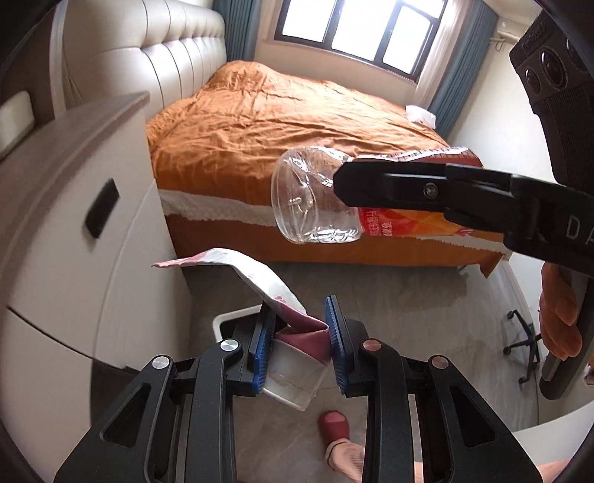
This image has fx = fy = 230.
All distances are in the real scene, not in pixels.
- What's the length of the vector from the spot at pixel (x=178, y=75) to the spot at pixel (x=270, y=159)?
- About 0.599 metres.
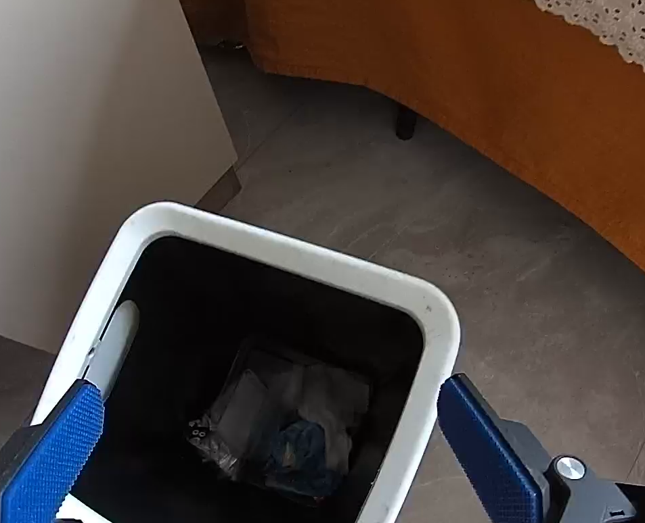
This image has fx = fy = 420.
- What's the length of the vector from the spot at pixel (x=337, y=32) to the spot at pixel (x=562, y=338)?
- About 0.477 metres.
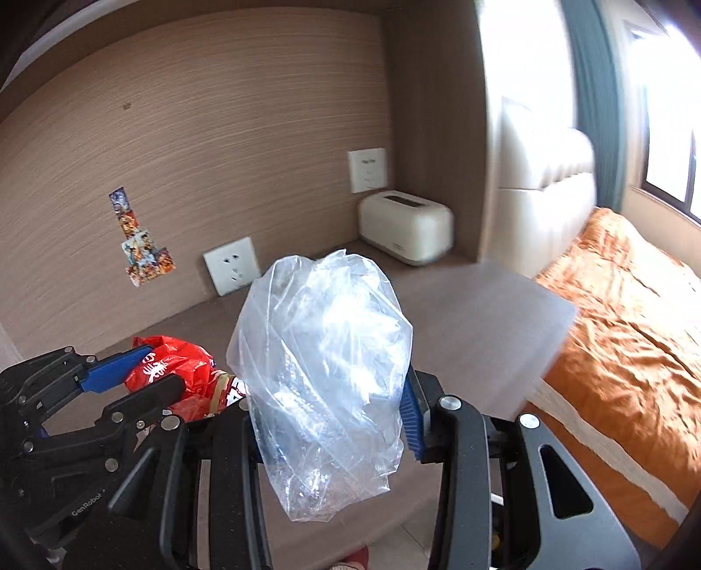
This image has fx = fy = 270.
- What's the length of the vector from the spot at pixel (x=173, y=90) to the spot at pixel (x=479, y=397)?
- About 0.566 metres.
